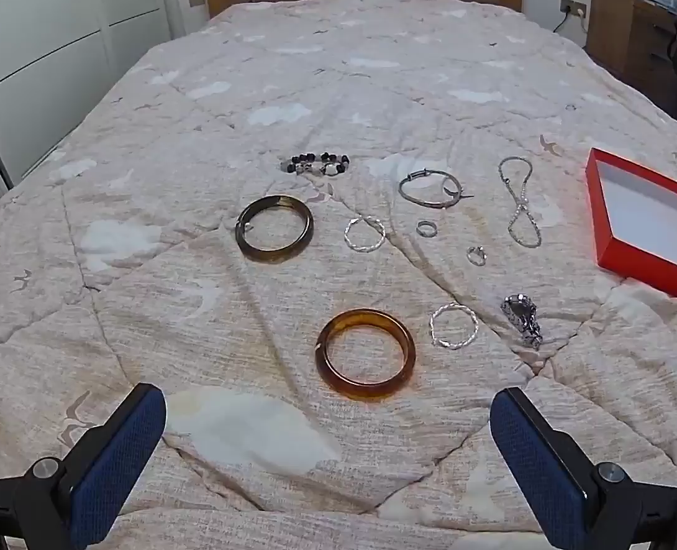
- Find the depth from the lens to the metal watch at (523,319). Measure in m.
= 0.288
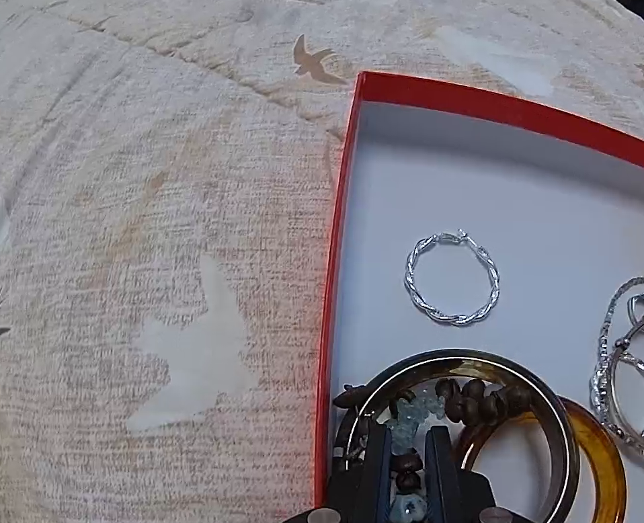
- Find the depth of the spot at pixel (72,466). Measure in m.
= 0.110
